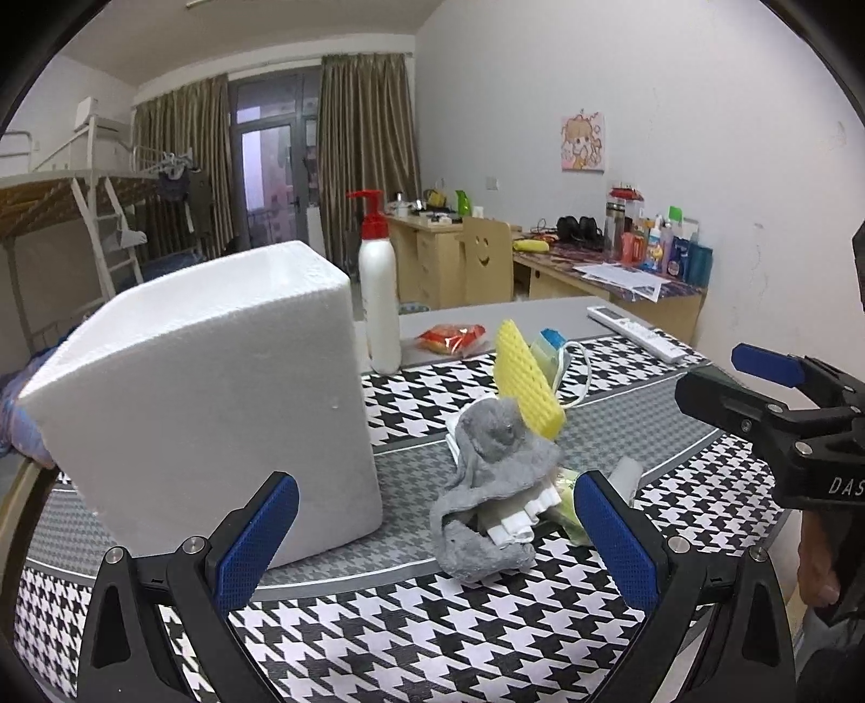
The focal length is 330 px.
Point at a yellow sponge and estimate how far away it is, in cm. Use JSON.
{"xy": [527, 379], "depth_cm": 21.2}
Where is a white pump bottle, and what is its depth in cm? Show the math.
Pixel: (379, 303)
Opposite edges: (360, 284), (396, 279)
Span in pixels = √((396 − 360)² + (284 − 279)²) = 36 px
Real span ≈ 3.7 cm
Distance = focal length × real span / span in pixels = 330 × 3.7 / 36 = 33.9 cm
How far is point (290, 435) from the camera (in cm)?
13.7
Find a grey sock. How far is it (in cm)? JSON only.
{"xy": [490, 460], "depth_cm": 17.5}
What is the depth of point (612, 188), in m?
1.041
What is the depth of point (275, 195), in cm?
302.2
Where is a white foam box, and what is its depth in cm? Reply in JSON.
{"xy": [206, 411], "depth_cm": 11.1}
